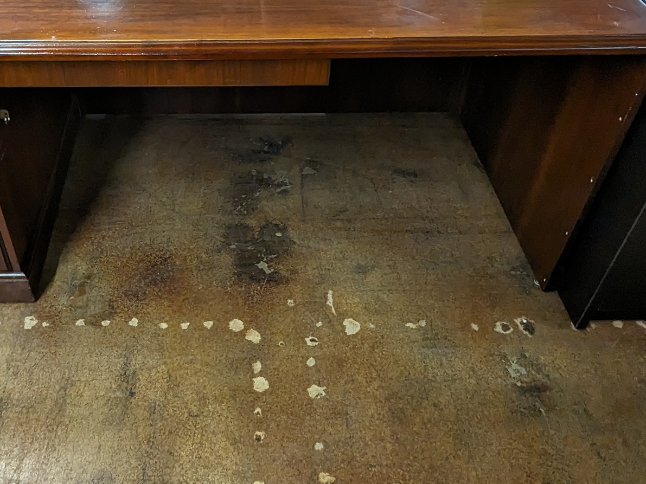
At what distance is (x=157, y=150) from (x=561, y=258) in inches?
44.9

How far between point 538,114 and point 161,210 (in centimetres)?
100

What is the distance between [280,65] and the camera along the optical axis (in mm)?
1037

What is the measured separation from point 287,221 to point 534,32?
87 cm

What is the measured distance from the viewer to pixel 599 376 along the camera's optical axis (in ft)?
5.01

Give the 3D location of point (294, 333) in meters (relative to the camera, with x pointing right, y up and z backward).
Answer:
(-0.08, -0.20, -1.51)

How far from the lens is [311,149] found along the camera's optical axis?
6.47 ft

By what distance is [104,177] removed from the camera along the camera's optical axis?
180 cm

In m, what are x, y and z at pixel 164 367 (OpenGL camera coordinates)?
(-0.36, -0.27, -1.41)

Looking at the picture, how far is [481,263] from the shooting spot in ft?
5.62

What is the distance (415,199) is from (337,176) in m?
0.23

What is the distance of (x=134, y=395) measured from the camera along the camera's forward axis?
1.36 m

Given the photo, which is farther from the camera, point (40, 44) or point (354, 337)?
point (354, 337)

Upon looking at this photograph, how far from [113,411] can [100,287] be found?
0.33 metres

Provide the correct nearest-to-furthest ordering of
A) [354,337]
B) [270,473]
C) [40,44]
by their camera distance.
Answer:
1. [40,44]
2. [270,473]
3. [354,337]

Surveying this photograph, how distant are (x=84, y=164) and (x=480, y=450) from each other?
4.19 feet

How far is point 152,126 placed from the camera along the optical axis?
198 centimetres

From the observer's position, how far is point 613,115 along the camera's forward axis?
51.4 inches

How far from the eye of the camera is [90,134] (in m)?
1.94

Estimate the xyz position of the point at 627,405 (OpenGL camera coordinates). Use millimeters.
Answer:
(602, -315, -1487)

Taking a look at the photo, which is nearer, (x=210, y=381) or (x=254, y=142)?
(x=210, y=381)

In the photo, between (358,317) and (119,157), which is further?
(119,157)

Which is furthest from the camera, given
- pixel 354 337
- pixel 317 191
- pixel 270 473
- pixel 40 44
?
pixel 317 191
